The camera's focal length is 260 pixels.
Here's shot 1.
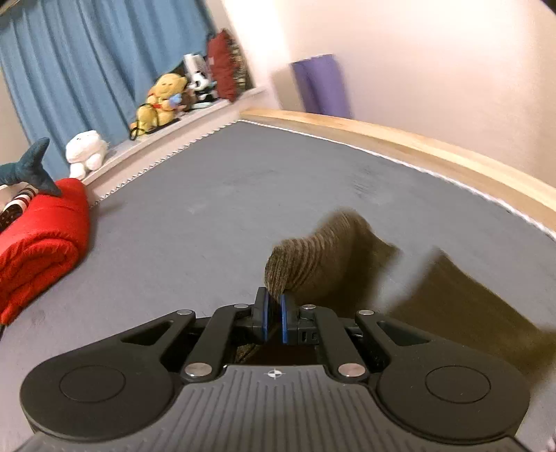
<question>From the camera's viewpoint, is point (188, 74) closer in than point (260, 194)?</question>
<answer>No.</answer>
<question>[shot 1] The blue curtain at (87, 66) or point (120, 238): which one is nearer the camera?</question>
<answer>point (120, 238)</answer>
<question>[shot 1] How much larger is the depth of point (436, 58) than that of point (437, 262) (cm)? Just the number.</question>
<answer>27.3</answer>
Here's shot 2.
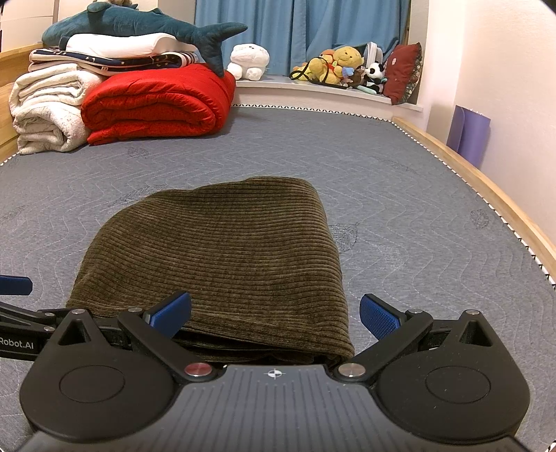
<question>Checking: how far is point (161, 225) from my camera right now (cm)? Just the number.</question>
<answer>30.8</answer>
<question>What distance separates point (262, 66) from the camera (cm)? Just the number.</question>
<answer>123.4</answer>
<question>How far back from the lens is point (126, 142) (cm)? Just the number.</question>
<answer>84.3</answer>
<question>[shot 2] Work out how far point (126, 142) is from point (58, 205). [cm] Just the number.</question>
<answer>47.0</answer>
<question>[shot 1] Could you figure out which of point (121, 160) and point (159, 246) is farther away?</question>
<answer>point (121, 160)</answer>
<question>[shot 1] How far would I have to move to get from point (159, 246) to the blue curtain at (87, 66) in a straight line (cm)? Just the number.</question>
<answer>173.6</answer>
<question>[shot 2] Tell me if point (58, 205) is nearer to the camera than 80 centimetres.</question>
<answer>Yes.</answer>
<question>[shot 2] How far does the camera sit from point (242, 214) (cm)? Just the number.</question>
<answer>33.7</answer>
